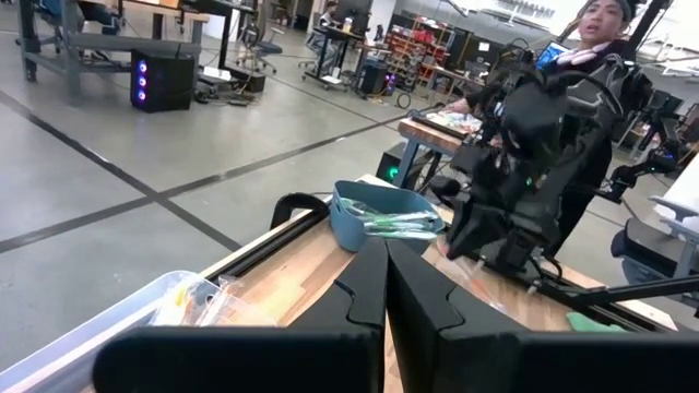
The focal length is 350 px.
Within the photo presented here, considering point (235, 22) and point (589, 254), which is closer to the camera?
point (589, 254)

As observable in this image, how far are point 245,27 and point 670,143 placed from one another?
4.742m

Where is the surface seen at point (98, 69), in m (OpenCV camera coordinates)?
(-2.170, -1.114, 2.997)

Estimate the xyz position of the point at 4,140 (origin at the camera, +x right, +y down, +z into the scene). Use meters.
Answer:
(-2.111, -0.358, 2.130)

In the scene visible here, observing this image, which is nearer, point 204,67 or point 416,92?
point 204,67

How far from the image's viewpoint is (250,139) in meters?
3.298

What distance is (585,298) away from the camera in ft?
2.194

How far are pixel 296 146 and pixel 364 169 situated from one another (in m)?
0.701

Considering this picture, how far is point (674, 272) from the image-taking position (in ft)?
6.254

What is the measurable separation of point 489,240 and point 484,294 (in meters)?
0.236

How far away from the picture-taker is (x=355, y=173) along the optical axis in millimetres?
3313

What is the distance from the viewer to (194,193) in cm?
224.4

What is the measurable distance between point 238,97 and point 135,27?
1210 millimetres

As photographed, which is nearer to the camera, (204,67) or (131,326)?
(131,326)

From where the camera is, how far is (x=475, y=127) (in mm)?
1992

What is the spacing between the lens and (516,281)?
2.326ft

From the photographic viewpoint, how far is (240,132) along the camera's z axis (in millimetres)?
3360

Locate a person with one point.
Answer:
(606,22)
